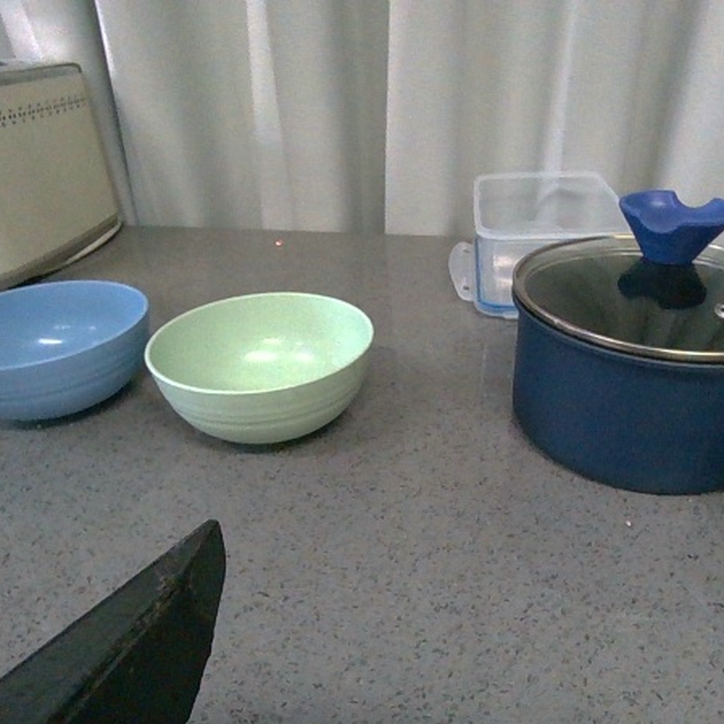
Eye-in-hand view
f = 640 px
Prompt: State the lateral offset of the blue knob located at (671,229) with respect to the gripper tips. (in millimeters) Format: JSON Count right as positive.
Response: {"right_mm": 119}

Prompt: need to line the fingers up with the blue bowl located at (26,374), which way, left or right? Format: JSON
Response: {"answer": "left"}

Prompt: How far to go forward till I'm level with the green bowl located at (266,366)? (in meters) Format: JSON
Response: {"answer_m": 0.316}

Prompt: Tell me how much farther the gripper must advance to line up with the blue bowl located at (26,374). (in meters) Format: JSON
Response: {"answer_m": 0.244}

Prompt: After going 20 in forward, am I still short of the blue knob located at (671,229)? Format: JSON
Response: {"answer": false}

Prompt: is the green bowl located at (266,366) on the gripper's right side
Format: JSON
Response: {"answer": false}

